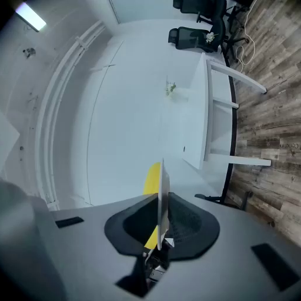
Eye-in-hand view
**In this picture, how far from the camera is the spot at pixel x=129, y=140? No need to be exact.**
1.2 m

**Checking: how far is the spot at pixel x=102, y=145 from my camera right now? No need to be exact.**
1.3 m

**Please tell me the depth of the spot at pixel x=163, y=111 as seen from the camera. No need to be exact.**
1.1 m

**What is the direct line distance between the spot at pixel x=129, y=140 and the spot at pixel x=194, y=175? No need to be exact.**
1.0 m

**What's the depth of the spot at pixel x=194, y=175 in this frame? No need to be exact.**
1.1 m

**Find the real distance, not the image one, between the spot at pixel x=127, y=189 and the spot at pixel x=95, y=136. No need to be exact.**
0.9 m

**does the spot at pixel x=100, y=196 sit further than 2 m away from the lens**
no

